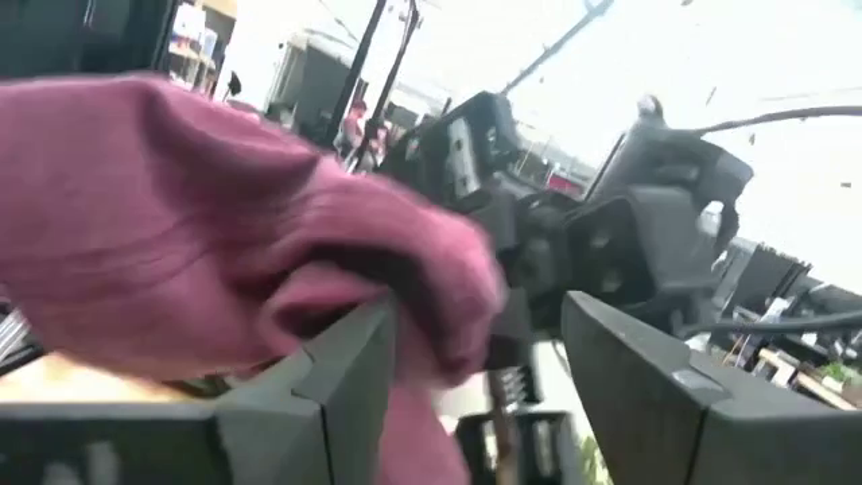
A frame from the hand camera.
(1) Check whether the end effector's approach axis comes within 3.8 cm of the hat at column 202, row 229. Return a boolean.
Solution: False
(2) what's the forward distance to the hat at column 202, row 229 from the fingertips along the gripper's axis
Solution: About 1.6 cm.
